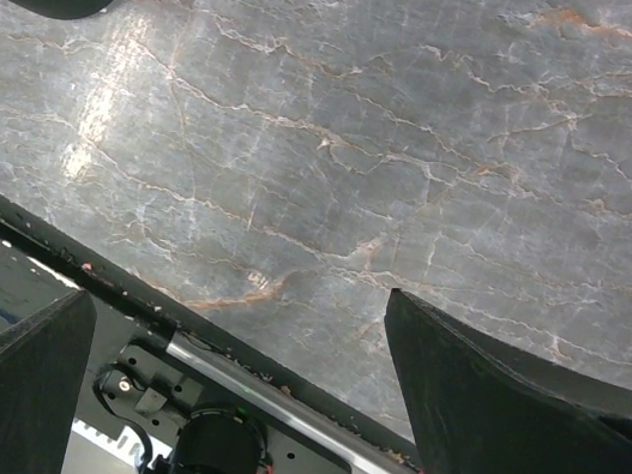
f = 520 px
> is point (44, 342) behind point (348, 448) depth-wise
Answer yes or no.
no
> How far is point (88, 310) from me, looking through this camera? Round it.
14cm
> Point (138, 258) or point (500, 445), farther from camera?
point (138, 258)
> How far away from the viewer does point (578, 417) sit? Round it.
7cm
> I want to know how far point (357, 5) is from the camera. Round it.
29cm
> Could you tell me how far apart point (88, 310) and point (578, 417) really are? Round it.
12cm
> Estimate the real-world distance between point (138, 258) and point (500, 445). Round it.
31cm
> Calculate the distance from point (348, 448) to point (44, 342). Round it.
34cm
